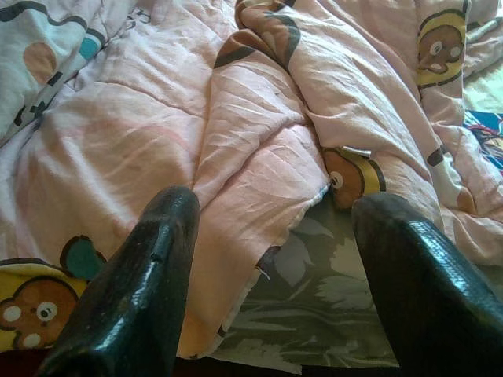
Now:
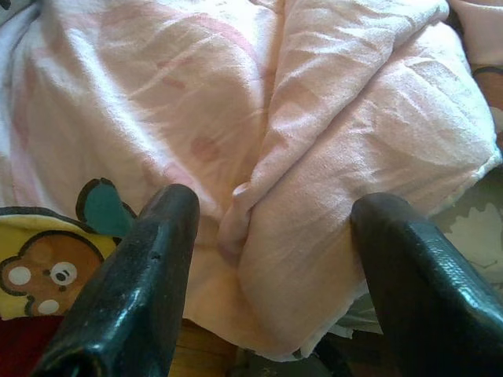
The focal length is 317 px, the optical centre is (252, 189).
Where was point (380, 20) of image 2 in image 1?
[252, 126]
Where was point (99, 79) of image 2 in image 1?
[82, 167]
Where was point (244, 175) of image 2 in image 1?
hidden
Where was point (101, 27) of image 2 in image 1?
[85, 135]
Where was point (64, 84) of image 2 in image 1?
[58, 172]
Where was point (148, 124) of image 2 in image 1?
[116, 195]
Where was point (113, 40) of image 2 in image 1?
[93, 142]
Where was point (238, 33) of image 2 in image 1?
[176, 134]
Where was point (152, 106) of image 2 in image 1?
[119, 183]
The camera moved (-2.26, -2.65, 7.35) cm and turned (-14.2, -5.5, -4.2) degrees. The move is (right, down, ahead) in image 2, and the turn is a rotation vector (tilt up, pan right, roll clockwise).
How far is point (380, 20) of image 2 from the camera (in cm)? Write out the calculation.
Same point in image 1: (252, 126)
Lens distortion: small
Corrected for the turn = (252, 126) rotated by (14.2, 5.5, 4.2) degrees = (292, 39)
Disparity in x = 292 - 380 = -88 px
Pixels from centre = 292 - 252 = 40 px
Depth = (focal length · move right - pixels from centre · move ahead) / disparity = (317 · (-2.26) - 40 · 7.35) / (-88) = (-716.42 - 294) / (-88) = -1010.42 / (-88) = 11.5 cm
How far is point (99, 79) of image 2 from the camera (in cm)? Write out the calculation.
Same point in image 1: (82, 167)
Lens distortion: small
Corrected for the turn = (82, 167) rotated by (14.2, 5.5, 4.2) degrees = (117, 76)
Disparity in x = 117 - 99 = 18 px
Pixels from centre = 117 - 252 = -135 px
Depth = (focal length · move right - pixels from centre · move ahead) / disparity = (317 · (-2.26) - (-135) · 7.35) / 18 = (-716.42 - (-992.25)) / 18 = 275.83 / 18 = 15.3 cm
